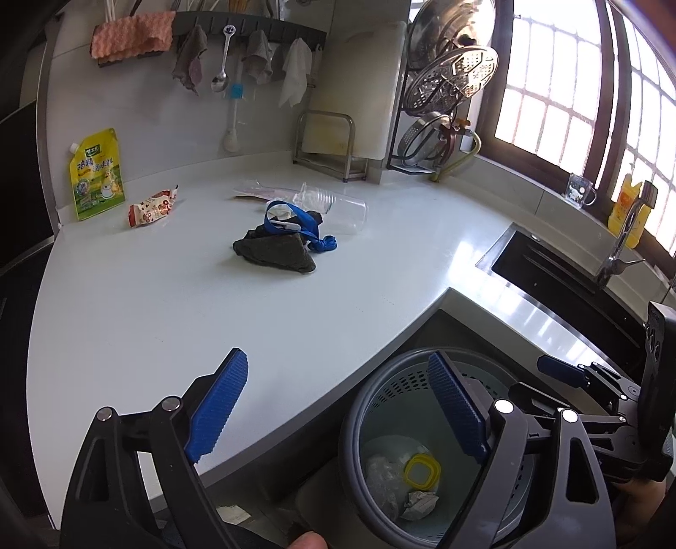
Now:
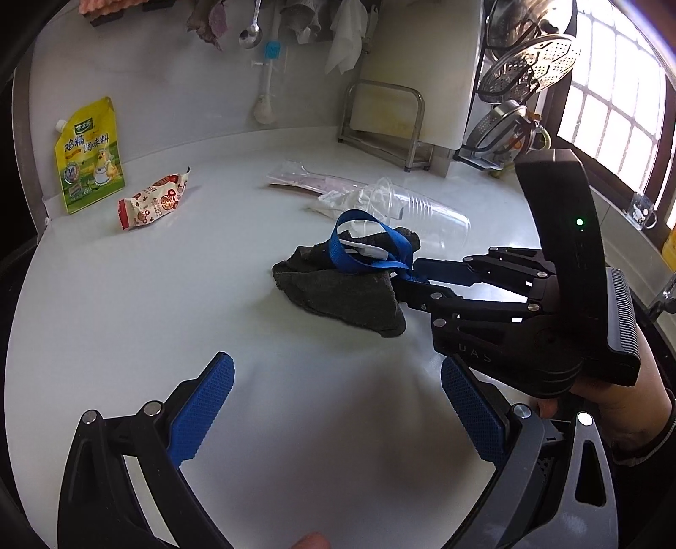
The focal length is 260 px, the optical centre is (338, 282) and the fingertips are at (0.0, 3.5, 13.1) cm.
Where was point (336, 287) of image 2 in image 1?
[268, 242]
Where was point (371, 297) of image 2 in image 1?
[288, 246]
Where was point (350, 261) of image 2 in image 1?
[277, 230]
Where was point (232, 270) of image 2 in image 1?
[208, 247]
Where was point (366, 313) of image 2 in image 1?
[287, 257]
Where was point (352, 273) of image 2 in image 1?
[277, 235]
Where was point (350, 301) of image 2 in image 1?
[277, 250]
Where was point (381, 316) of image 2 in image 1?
[296, 258]
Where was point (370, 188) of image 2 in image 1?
[302, 193]
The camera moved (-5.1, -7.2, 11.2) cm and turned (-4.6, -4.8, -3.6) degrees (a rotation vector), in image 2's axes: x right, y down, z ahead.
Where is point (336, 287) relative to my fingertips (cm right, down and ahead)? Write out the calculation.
Same point in image 1: (268, 242)
Lens distortion: small
Corrected for the turn = (268, 242) rotated by (4.6, 4.8, 3.6) degrees = (293, 218)
Disparity in y = 218 - 287 = -69 px
Pixels from centre = 218 - 282 = -64 px
Depth = (focal length · move down - pixels from centre · move ahead) / disparity = (260 · (-7.2) - (-64) · 11.2) / (-69) = (-1872 - (-716.8)) / (-69) = -1155.2 / (-69) = 16.7 cm
Right of the camera = (x - centre x) · depth / focal length = (336 - 338) · 16.7 / 260 = -0.1 cm
Down from the camera = (y - centre y) · depth / focal length = (287 - 282) · 16.7 / 260 = 0.3 cm
Offset = (right, down, depth) - fingertips = (-0.1, 0.3, 16.7) - (0.0, 3.5, 13.1) = (-0.1, -3.2, 3.6) cm
Would the fingertips close on that exact spot? no
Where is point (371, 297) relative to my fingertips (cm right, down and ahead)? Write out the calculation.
Same point in image 1: (288, 246)
Lens distortion: small
Corrected for the turn = (288, 246) rotated by (4.6, 4.8, 3.6) degrees = (313, 223)
Disparity in y = 223 - 297 = -74 px
Pixels from centre = 223 - 282 = -59 px
Depth = (focal length · move down - pixels from centre · move ahead) / disparity = (260 · (-7.2) - (-59) · 11.2) / (-74) = (-1872 - (-660.8)) / (-74) = -1211.2 / (-74) = 16.4 cm
Right of the camera = (x - centre x) · depth / focal length = (371 - 338) · 16.4 / 260 = 2.1 cm
Down from the camera = (y - centre y) · depth / focal length = (297 - 282) · 16.4 / 260 = 0.9 cm
Offset = (right, down, depth) - fingertips = (2.1, 0.9, 16.4) - (0.0, 3.5, 13.1) = (2.1, -2.6, 3.3) cm
Would the fingertips close on that exact spot? no
